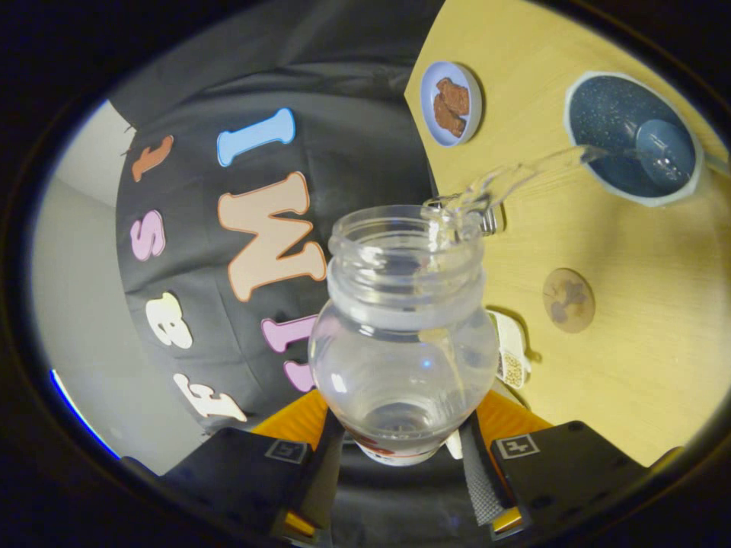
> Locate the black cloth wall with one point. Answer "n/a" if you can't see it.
(336, 137)
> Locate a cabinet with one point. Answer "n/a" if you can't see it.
n/a
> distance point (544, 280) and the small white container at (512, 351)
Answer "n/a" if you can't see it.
16.3 cm.
